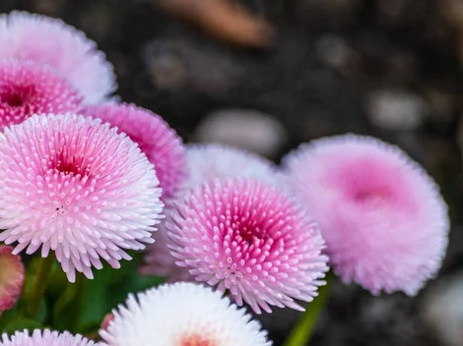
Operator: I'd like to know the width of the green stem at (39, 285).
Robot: about 0.3cm
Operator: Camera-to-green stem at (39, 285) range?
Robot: about 28.9cm
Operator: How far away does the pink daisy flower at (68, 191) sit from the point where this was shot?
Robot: about 25.3cm
